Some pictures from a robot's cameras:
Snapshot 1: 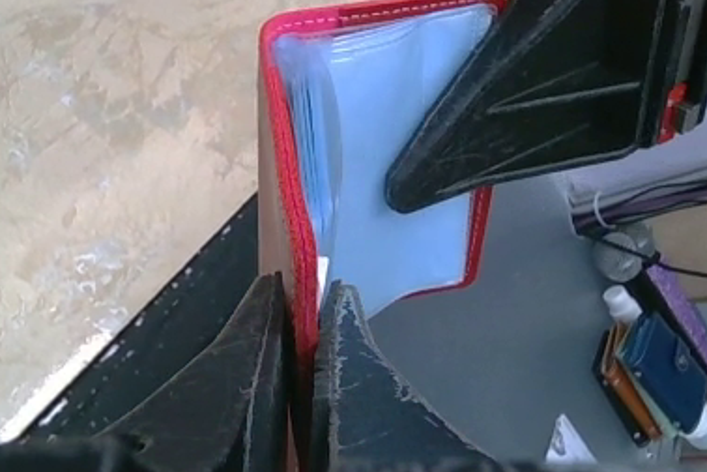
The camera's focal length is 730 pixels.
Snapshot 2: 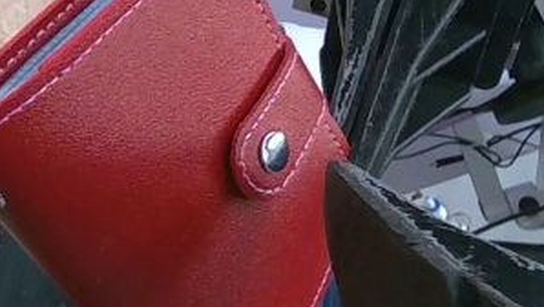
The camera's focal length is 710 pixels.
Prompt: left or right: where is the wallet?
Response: left

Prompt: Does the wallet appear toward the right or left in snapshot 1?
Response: right

